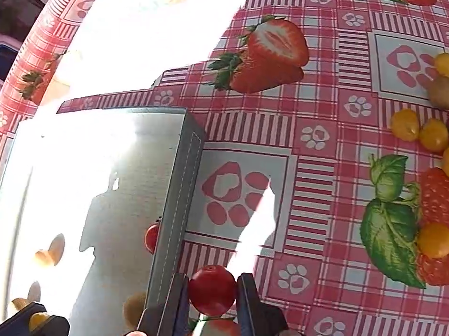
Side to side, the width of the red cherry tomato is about 2.1 cm.
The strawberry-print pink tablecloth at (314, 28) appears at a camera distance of 20.0 cm.
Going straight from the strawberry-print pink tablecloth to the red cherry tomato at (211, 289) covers 22.0 cm.
